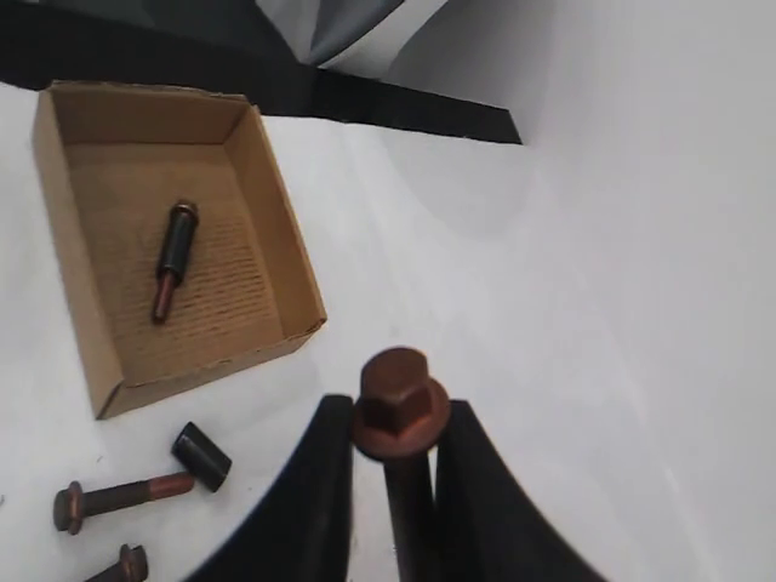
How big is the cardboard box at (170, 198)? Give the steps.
Physical size ≈ 17.7 cm
Edges: (144, 88), (213, 378)
Size in the image = √((213 − 144)² + (378 − 88)²) = 298 px
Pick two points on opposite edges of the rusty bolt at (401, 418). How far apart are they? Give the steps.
Physical size ≈ 1.9 cm
Edges: (399, 457), (406, 349)
Size in the image = √((406 − 399)² + (457 − 349)²) = 108 px
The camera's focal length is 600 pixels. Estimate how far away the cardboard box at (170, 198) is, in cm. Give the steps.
Depth = focal length × physical size ÷ size in the image = 600 × 17.7 ÷ 298 = 35.6 cm
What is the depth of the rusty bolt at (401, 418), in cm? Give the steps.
Depth = focal length × physical size ÷ size in the image = 600 × 1.9 ÷ 108 = 10.6 cm
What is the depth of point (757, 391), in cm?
56.3
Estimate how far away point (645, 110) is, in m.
0.638
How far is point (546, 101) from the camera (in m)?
0.718
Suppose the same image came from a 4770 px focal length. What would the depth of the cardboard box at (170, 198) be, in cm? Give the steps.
Depth = focal length × physical size ÷ size in the image = 4770 × 17.7 ÷ 298 = 283.3 cm
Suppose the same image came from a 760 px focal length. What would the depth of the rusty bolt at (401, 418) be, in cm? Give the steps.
Depth = focal length × physical size ÷ size in the image = 760 × 1.9 ÷ 108 = 13.4 cm
